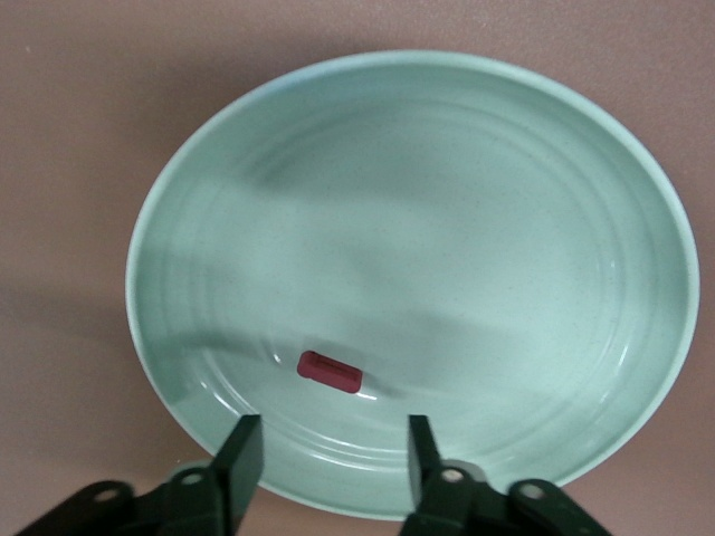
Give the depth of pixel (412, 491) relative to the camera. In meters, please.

0.15 meters.

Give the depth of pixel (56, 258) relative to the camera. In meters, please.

0.18 meters.

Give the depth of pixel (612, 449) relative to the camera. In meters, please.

0.17 meters.

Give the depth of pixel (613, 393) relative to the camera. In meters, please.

0.17 meters.

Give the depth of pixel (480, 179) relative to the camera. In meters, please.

0.15 meters.

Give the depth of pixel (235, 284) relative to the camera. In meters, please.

0.17 meters.

